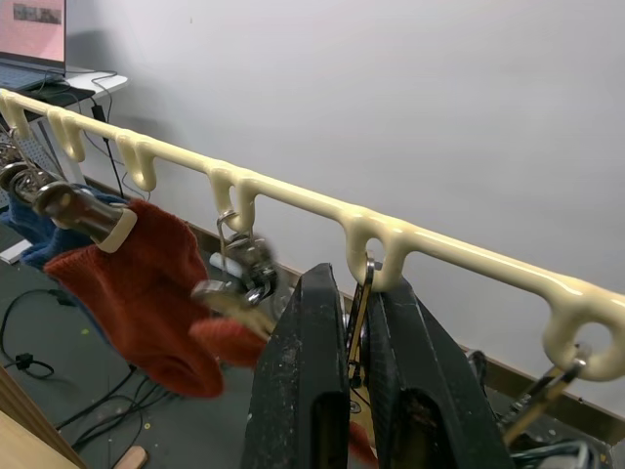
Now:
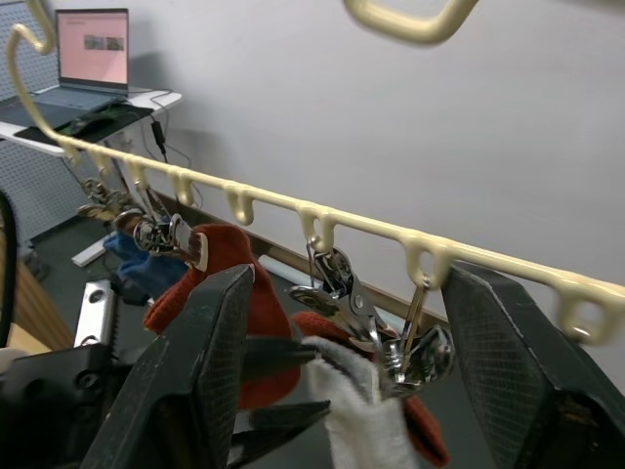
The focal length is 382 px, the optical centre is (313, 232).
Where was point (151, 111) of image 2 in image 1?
[92, 94]
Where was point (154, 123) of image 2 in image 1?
[95, 107]
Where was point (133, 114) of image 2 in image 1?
[70, 96]
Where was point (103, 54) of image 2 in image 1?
[36, 27]
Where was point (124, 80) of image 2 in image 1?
[61, 58]
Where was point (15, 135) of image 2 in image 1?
out of view
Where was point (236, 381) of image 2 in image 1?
on the gripper
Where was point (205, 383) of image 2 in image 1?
on the gripper
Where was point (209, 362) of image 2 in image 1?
on the gripper
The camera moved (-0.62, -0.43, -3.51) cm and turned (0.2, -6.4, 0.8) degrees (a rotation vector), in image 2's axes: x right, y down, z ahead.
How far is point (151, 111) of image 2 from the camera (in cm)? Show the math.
Same point in image 1: (92, 94)
Lens distortion: small
With the camera's turn undone = (92, 94) rotated by (-0.2, 6.4, -0.8) degrees = (144, 106)
Parallax in x = 144 - 151 = -7 px, too small to triangulate
Depth by eye ≈ 96.2 cm
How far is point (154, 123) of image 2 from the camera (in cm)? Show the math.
Same point in image 1: (95, 107)
Lens distortion: small
With the camera's turn undone = (95, 107) rotated by (-0.2, 6.4, -0.8) degrees = (147, 118)
Parallax in x = 147 - 154 = -7 px, too small to triangulate
Depth by eye ≈ 96.5 cm
